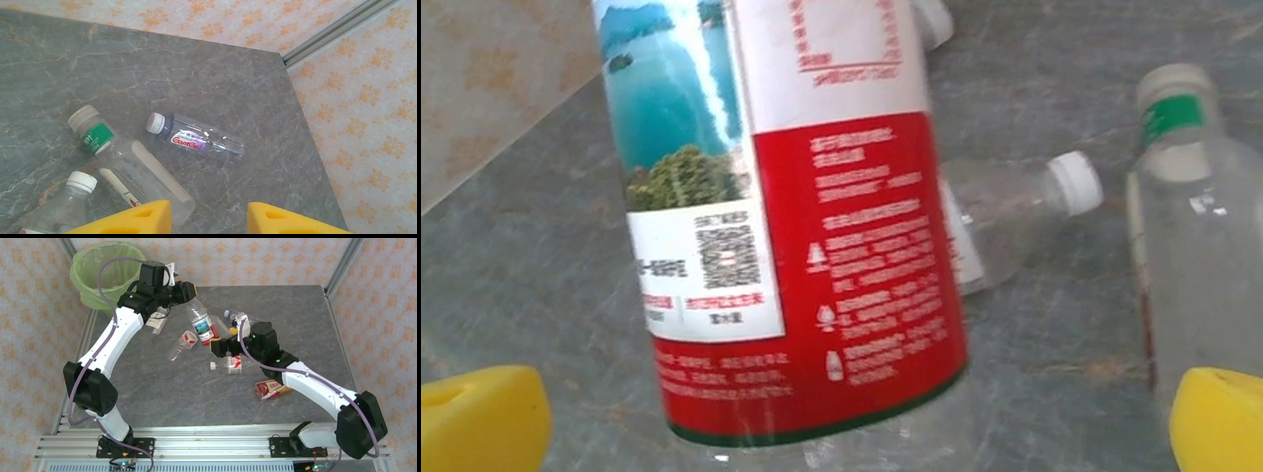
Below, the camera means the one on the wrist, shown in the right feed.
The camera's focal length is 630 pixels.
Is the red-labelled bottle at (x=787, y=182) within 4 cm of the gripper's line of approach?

Yes.

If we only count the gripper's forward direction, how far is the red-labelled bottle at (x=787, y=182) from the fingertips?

3 cm from the fingertips.

